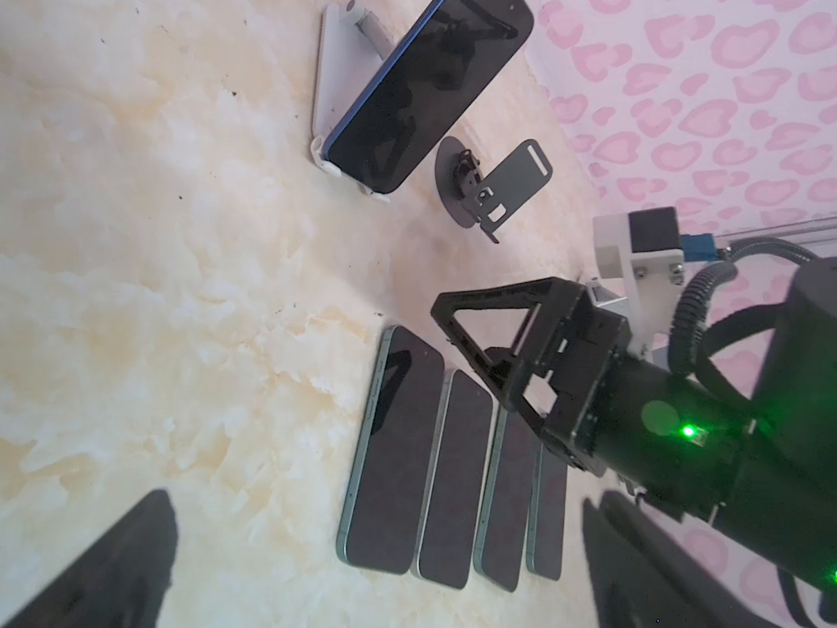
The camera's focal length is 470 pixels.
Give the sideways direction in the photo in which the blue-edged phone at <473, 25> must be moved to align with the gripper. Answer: left
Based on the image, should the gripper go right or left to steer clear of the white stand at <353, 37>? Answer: right
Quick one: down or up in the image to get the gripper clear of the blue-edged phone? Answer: down
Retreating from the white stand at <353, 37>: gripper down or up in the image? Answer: down
